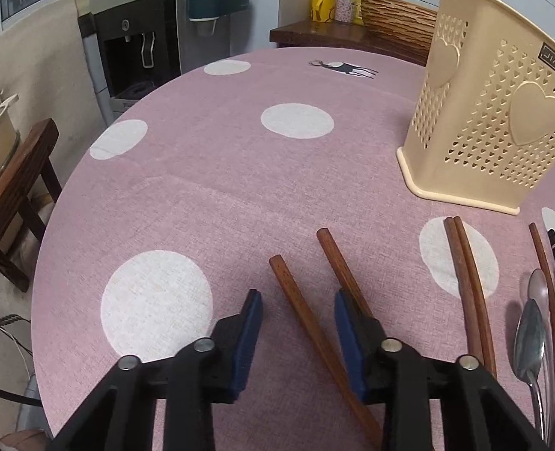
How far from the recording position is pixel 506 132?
4.58 inches

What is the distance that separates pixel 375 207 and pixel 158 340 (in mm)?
155

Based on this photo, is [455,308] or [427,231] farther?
[427,231]

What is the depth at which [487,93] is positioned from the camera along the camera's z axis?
0.100 meters

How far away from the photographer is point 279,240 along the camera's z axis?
15.2cm

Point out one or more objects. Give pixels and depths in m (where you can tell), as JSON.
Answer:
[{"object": "wooden stool", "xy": [3, 198]}, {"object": "cream perforated utensil holder", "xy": [494, 126], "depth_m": 0.116}, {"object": "metal spoon", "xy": [529, 340]}, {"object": "pink dotted table", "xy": [229, 182], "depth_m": 0.181}]

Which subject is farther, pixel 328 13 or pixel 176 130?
pixel 328 13

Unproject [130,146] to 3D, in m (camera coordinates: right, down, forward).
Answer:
(-0.141, -0.075, 0.214)

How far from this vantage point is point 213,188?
17.8 centimetres

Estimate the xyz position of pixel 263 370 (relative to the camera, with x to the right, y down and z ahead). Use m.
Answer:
(-0.007, 0.066, 0.108)

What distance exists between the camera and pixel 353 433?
0.087 m

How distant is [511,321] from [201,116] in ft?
1.031

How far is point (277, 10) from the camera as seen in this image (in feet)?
1.820

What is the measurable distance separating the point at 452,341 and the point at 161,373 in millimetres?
140

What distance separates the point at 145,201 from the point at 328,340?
0.149 meters

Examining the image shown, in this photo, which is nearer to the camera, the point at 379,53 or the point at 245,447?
the point at 245,447

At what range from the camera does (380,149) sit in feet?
0.693

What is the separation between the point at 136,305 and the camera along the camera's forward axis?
4.91 inches
